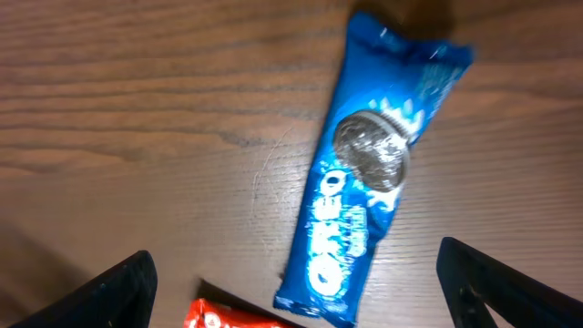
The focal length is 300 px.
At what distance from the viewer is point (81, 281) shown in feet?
0.895

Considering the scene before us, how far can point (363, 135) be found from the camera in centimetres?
15.4

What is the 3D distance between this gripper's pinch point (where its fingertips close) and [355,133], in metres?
0.085

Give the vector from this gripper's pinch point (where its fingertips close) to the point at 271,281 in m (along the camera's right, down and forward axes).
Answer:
(-0.014, 0.059, 0.138)

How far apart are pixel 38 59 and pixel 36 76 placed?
0.012 metres

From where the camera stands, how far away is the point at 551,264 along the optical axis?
188mm

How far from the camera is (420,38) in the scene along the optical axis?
0.157 m

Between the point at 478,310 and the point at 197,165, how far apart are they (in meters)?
0.178

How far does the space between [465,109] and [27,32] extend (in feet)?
0.917

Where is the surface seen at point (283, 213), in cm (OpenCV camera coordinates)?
(-0.4, 3.6, 20.9)

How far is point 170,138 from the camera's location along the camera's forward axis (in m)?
0.204

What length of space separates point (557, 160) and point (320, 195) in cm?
13.7

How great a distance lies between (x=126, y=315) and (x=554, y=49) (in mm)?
215

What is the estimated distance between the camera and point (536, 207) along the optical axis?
17.8cm

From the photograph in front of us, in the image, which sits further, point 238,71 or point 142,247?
point 142,247

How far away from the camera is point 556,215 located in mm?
177

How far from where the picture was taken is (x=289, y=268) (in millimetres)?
201

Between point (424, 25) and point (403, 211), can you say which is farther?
point (403, 211)

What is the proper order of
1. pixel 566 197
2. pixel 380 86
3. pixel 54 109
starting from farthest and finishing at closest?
pixel 54 109 → pixel 566 197 → pixel 380 86

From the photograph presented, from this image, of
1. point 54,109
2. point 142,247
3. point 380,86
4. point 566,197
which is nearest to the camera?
point 380,86

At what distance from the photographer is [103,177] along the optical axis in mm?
225

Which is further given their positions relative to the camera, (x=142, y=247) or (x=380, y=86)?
(x=142, y=247)

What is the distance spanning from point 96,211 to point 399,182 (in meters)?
0.233

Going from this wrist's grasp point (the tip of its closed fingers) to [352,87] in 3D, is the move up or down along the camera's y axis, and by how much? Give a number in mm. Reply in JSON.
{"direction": "up", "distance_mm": 73}

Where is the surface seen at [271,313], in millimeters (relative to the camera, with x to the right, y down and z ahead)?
(-15, 126, 244)

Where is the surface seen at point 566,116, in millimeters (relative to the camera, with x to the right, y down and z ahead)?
(150, -25, 158)

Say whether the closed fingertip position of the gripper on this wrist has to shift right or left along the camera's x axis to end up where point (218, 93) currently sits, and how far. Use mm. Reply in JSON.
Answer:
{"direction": "left", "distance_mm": 44}
